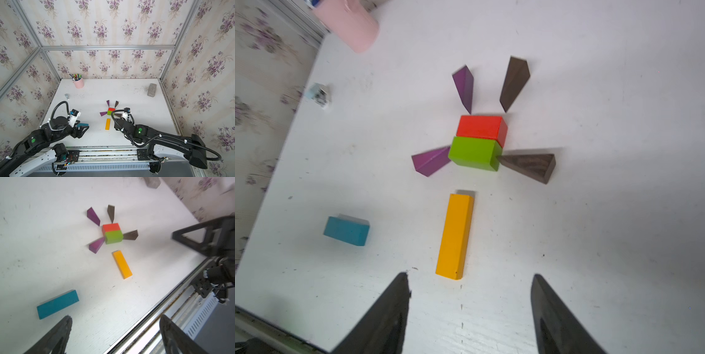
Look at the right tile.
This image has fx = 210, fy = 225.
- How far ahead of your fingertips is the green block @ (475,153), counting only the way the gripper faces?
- 18 cm
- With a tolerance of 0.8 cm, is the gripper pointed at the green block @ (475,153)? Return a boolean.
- False
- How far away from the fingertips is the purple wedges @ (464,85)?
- 27 cm
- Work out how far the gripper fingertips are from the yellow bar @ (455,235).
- 16 cm
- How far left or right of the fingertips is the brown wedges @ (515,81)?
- Right by 6 cm
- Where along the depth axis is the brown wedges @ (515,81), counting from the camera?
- 28 cm
